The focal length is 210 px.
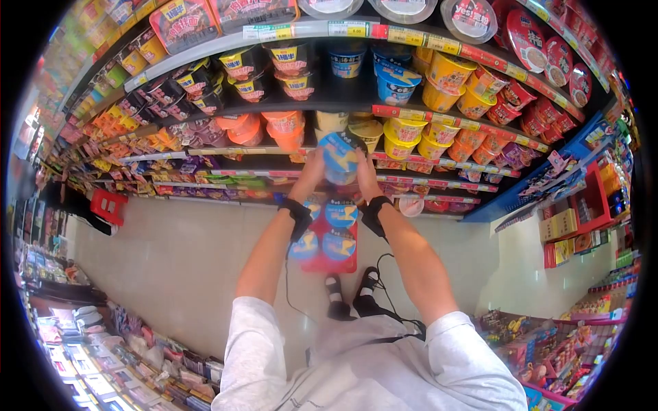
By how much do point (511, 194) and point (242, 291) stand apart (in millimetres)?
1522

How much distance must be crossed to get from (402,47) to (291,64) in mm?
394

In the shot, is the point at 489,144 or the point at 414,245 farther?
the point at 489,144

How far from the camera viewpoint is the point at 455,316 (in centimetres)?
20.7

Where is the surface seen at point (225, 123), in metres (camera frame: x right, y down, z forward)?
(-0.388, -0.297, 0.695)

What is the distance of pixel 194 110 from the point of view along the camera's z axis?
0.632 m

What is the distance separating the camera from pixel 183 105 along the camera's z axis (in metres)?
0.596

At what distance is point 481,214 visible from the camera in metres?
1.404

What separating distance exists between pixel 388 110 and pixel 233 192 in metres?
1.279

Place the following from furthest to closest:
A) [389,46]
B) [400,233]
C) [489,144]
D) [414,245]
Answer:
[489,144], [389,46], [400,233], [414,245]

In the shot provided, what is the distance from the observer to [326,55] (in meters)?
0.552

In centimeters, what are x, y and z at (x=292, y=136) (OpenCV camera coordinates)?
(-12.7, -23.8, 74.4)

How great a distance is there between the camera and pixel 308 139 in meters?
0.863

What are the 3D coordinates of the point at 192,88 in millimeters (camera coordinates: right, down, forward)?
(-423, -353, 489)

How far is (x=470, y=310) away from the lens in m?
1.319

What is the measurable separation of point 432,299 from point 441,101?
21.54 inches

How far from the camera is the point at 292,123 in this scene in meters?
0.667

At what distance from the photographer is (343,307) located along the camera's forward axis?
4.085ft

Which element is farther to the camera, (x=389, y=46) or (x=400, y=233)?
(x=389, y=46)

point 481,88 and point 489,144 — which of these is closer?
point 481,88

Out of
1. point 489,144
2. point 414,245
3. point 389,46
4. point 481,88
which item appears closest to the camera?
point 414,245

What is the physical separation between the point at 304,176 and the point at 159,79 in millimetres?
618

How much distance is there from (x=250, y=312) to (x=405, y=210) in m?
1.273
